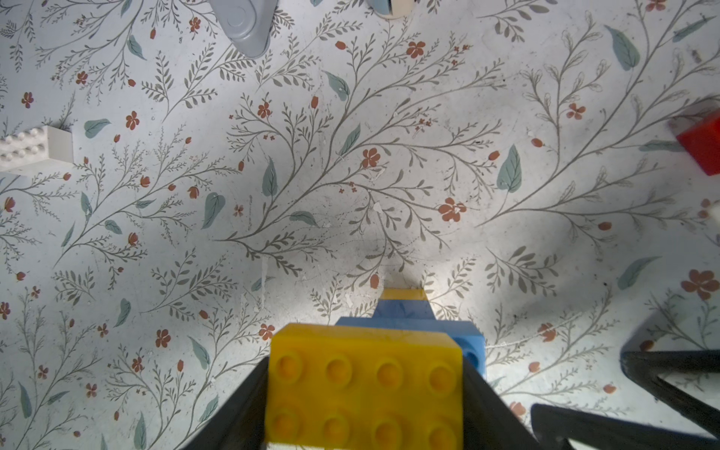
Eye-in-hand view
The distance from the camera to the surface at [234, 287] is 224 mm.
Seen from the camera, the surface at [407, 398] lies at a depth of 76 mm.
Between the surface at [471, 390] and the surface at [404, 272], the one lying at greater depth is the surface at [404, 272].
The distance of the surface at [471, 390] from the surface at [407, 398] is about 19 mm.
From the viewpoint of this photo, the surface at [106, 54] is 261 mm away.
